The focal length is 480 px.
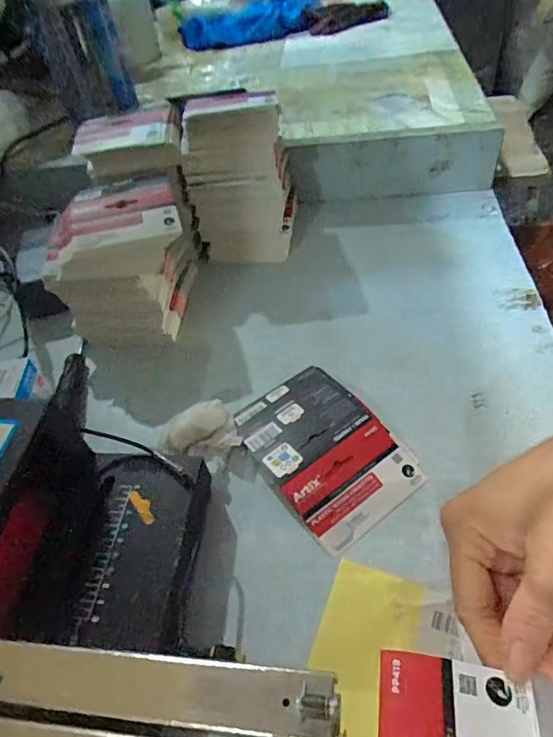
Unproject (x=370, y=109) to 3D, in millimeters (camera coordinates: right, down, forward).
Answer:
(137, -378, 695)

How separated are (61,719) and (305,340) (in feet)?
1.187

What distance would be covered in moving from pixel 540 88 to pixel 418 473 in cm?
213.4

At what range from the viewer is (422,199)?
0.644 metres

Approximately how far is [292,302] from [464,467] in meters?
0.256

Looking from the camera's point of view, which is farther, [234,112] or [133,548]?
[234,112]

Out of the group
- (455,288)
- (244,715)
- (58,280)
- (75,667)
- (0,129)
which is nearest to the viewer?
(244,715)

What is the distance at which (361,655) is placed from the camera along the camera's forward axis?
30.6cm

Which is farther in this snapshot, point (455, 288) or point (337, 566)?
point (455, 288)

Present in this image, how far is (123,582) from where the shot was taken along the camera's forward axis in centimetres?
31.6

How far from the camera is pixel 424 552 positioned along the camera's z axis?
0.347m

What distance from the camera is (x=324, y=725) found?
7.65 inches

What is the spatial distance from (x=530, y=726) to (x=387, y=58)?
0.931 m

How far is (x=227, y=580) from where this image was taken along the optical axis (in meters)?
0.338

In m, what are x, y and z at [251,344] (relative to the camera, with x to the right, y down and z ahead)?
(-0.027, -0.026, 0.519)

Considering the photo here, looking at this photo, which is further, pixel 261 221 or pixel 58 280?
pixel 261 221

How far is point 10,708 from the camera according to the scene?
0.220 m

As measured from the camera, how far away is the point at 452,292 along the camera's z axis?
0.529 metres

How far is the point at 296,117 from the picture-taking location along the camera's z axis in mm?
684

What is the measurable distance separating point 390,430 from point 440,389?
0.070 metres

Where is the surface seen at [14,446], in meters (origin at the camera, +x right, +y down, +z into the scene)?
(-0.170, 0.050, 0.310)

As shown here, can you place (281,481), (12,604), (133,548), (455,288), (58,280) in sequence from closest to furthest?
(12,604) < (133,548) < (281,481) < (58,280) < (455,288)

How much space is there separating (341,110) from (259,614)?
0.671 m
